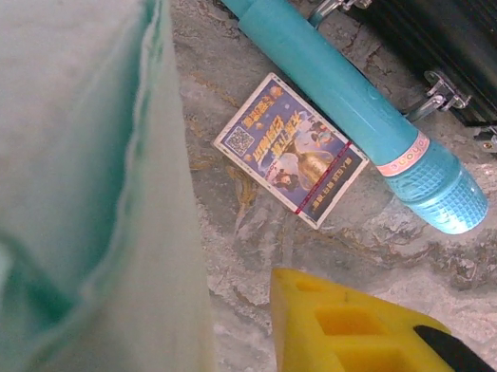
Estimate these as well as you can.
> Which image direction, right or left, takes a centred tool toward the blue tube?
Right
> If you stood in front of the camera looking at it, would the blue tube be on your right?
No
